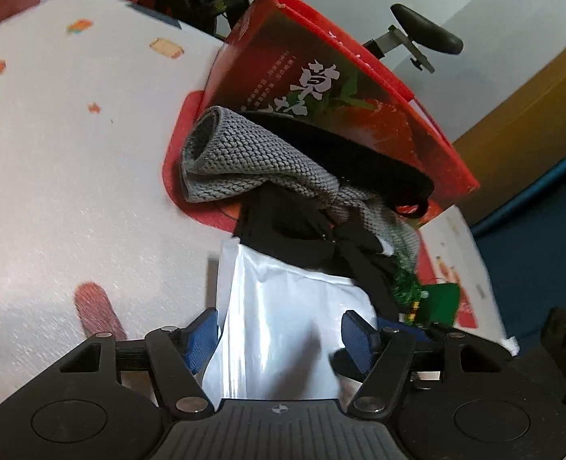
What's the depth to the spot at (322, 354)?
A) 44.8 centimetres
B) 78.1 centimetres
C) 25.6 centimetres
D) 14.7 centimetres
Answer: D) 14.7 centimetres
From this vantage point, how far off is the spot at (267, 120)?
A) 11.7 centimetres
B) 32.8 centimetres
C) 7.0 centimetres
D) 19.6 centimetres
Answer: D) 19.6 centimetres
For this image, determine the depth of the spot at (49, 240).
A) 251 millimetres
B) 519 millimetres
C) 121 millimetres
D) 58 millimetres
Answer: C) 121 millimetres
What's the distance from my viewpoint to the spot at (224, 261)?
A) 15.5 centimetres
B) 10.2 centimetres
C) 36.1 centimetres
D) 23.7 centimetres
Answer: A) 15.5 centimetres
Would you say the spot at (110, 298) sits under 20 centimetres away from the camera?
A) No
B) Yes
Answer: B) Yes
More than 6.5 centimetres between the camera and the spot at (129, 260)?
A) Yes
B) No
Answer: A) Yes
